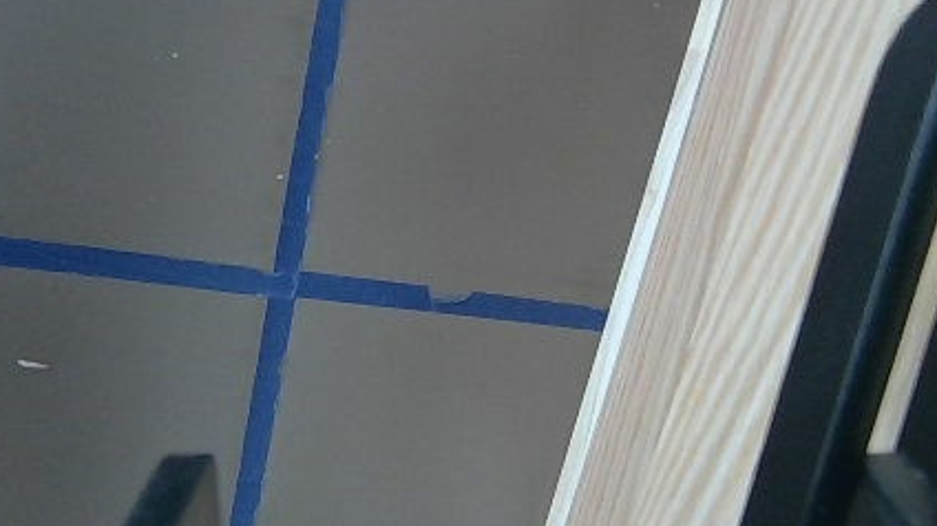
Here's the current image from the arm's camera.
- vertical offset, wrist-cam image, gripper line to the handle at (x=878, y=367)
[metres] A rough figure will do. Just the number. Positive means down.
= -0.03
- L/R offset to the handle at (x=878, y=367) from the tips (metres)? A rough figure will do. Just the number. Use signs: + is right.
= +0.04
